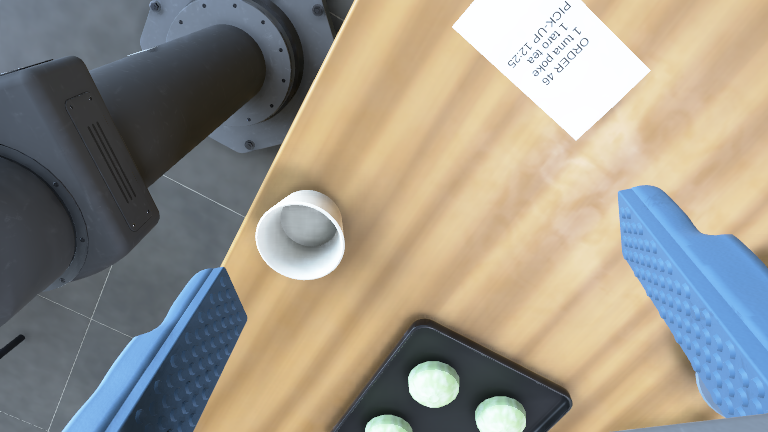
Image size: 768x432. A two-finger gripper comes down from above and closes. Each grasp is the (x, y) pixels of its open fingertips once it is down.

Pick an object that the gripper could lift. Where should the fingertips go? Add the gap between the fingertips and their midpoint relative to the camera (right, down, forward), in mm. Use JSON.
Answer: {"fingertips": [[397, 374], [468, 375]], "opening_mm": 69, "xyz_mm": [48, 154, 523]}

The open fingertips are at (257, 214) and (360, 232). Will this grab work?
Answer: Yes

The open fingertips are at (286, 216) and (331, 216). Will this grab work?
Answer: No

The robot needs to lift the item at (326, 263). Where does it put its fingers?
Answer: [[259, 199], [357, 240]]

